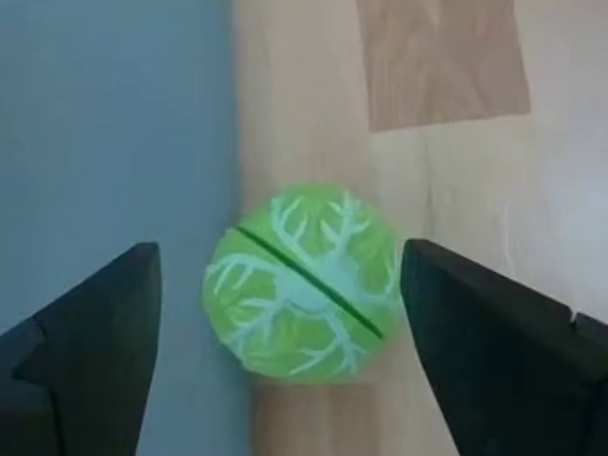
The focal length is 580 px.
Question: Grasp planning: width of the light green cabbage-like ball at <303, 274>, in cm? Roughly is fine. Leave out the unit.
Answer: 5

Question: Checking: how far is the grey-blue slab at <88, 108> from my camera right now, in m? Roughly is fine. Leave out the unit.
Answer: 0.20

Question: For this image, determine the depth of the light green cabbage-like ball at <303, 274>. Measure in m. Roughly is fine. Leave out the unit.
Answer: 0.14

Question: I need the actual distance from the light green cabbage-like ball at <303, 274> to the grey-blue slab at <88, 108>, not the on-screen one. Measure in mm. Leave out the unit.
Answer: 100

